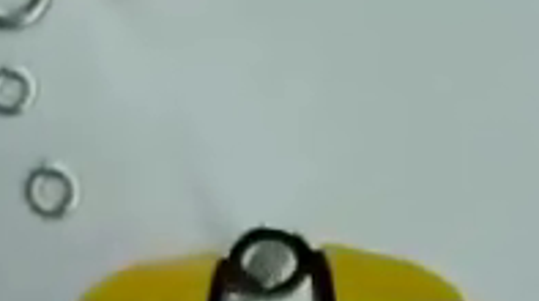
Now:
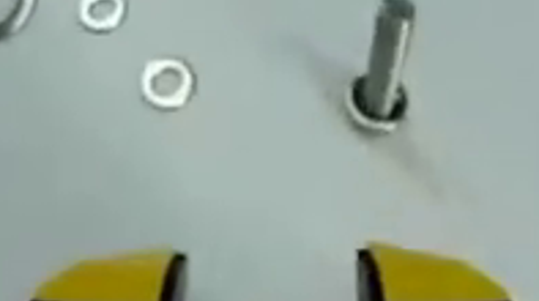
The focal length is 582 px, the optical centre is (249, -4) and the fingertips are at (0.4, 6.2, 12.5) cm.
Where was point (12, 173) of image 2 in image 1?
out of view
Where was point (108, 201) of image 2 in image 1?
out of view
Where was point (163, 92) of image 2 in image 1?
[47, 198]
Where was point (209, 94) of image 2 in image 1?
[88, 213]
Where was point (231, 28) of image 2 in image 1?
[134, 148]
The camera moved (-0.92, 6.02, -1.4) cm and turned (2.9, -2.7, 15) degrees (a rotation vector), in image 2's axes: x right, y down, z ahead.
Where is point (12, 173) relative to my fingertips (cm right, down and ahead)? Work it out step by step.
Match in image 1: out of view, so can't triangulate
Depth ≈ 18.1 cm
Right of the camera ≈ -8.1 cm
Down from the camera ≈ 6.1 cm
Offset = (right, down, depth) - fingertips = (-8.1, 6.1, 18.1) - (0.4, 6.2, 12.5) = (-8.5, -0.1, 5.6) cm
Between the fingers? no
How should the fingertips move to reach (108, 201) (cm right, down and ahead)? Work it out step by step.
Match in image 1: out of view, so can't triangulate
Depth ≈ 17.3 cm
Right of the camera ≈ -4.5 cm
Down from the camera ≈ 6.5 cm
Offset = (right, down, depth) - fingertips = (-4.5, 6.5, 17.3) - (0.4, 6.2, 12.5) = (-4.9, 0.3, 4.8) cm
Between the fingers? no
